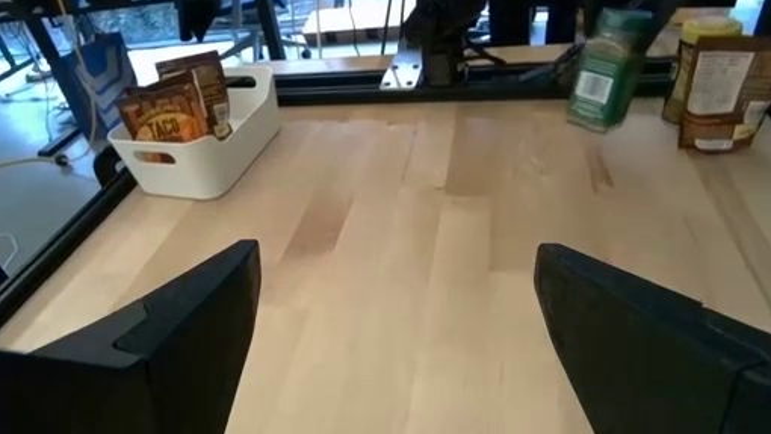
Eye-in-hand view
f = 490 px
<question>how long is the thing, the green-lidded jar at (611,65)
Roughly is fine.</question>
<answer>Approximately 11 cm</answer>
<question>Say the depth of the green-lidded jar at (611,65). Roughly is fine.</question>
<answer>Approximately 43 cm</answer>
